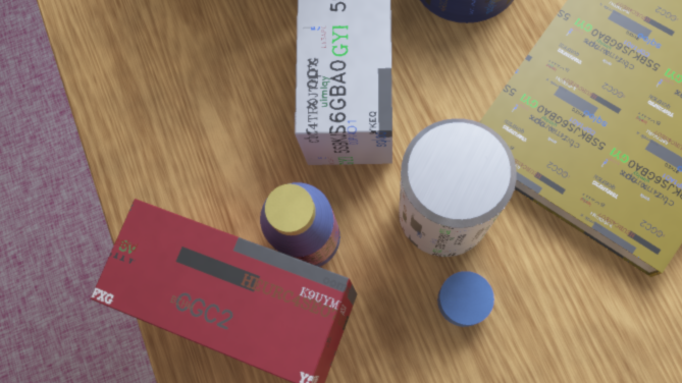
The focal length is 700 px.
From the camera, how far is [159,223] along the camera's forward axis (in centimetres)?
43.6

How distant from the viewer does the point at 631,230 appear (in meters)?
0.493

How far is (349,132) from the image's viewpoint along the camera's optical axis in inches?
18.38

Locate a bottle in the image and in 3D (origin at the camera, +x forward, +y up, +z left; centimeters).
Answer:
[301,223], at (42.6, -1.9, 2.4)

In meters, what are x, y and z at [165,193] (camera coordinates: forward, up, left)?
(0.547, -0.001, 0.138)

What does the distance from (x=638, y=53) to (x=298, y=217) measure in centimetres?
28.6

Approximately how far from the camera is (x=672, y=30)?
0.525m

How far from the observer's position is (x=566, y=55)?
526 millimetres

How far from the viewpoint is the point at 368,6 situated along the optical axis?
1.596 feet

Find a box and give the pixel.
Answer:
(345,71)

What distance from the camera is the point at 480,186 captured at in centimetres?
40.6

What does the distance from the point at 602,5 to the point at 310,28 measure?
22.3 centimetres

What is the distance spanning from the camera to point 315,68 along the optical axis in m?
0.478

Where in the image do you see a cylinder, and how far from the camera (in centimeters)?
(465, 298), 48.6 centimeters

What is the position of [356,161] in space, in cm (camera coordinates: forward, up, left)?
(53.3, 2.3, -1.1)
